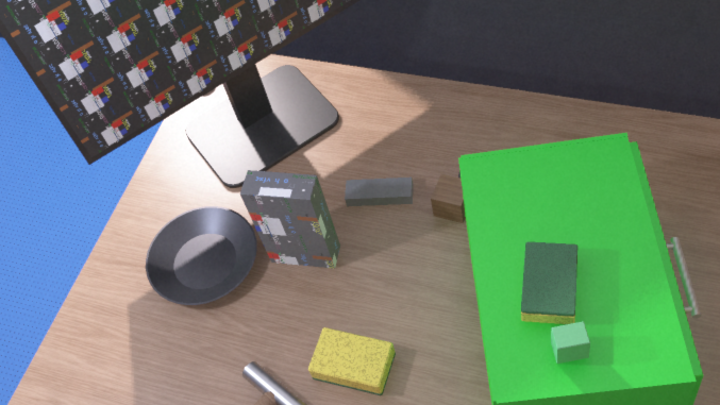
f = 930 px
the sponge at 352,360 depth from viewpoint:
1.23 metres
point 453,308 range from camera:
1.28 metres
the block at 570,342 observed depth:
1.01 metres
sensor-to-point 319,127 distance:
1.49 metres
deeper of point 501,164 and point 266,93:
point 266,93
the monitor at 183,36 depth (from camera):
1.30 metres
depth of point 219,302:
1.35 metres
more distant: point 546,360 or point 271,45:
point 271,45
